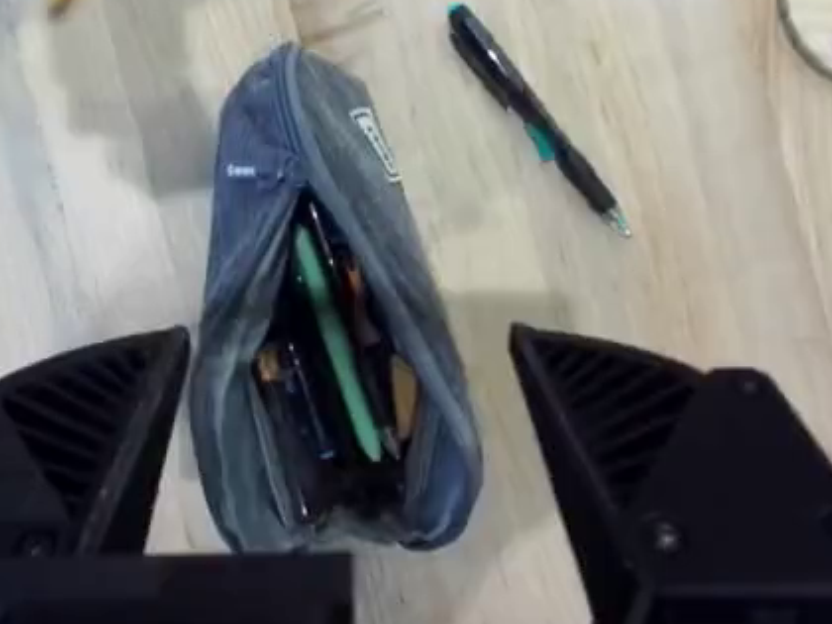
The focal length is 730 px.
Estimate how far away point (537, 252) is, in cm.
37.3
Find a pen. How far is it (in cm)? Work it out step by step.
Position in the image: (484, 56)
Edges: (449, 11), (624, 236)
Apparent size = √((624 − 449)² + (236 − 11)²) = 285 px
Real size ≈ 14.5 cm
Depth = focal length × real size / apparent size = 730 × 14.5 / 285 = 37.1 cm
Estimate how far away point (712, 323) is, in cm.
37.6
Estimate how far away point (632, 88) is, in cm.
37.4
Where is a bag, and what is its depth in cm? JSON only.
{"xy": [304, 153], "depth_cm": 27.9}
